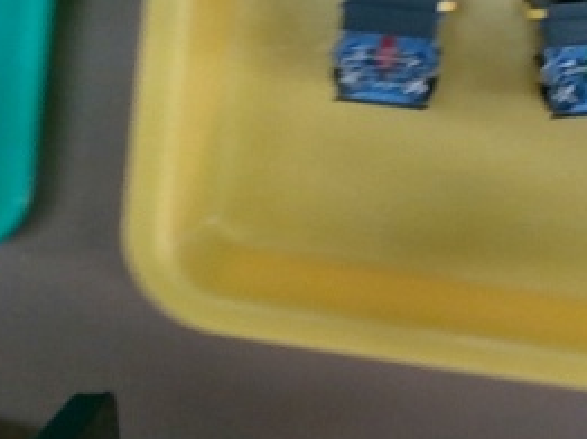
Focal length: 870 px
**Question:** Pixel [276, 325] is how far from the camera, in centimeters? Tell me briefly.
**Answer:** In this image, the depth of pixel [276, 325] is roughly 33.3 cm.

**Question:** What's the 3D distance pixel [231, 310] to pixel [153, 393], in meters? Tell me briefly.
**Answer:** The Euclidean distance from pixel [231, 310] to pixel [153, 393] measures 0.065 m.

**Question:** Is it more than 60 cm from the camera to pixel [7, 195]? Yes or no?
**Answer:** No

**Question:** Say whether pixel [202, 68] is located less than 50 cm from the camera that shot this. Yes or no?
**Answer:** Yes

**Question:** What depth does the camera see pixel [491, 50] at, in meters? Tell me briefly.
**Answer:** The z-distance from the camera to pixel [491, 50] is 0.312 m.

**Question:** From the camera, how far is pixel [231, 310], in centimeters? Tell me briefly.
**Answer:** The z-distance from the camera to pixel [231, 310] is 33.4 cm.

